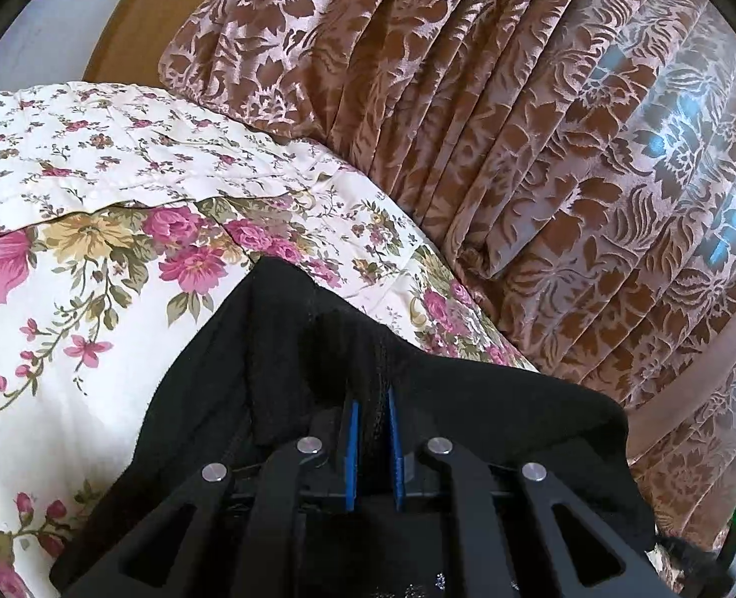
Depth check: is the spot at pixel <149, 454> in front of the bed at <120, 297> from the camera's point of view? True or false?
True
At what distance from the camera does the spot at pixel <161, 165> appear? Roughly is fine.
19 cm
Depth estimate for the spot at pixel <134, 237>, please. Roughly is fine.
13 cm
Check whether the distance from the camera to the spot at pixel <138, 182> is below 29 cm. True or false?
True
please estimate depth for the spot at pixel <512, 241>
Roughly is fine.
38 cm
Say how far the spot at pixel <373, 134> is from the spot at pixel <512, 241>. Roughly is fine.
24 cm
